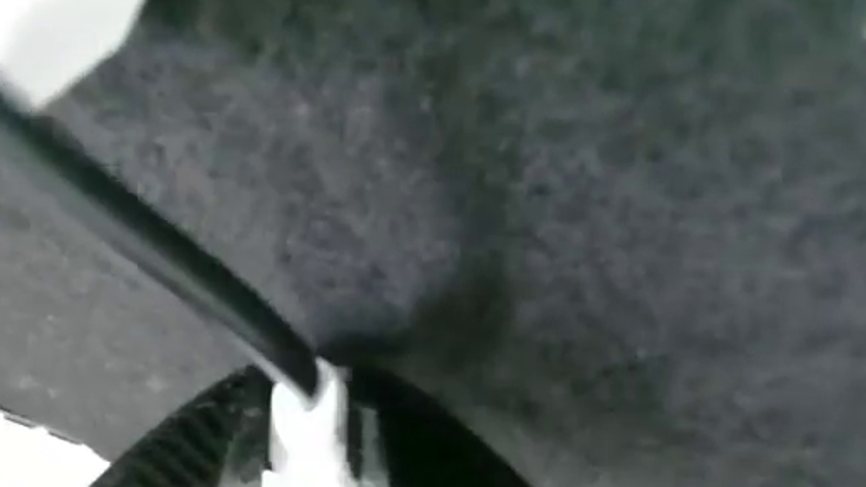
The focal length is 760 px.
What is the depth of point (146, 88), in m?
0.10
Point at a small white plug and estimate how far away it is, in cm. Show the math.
Location: (309, 464)
Edge pixels: (271, 440), (348, 440)
Apparent size = 348 - 271 = 77 px
True size: about 1.2 cm
Depth = focal length * true size / apparent size = 760 * 1.2 / 77 = 11.8 cm
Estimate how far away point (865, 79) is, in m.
0.06
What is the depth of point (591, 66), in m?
0.07
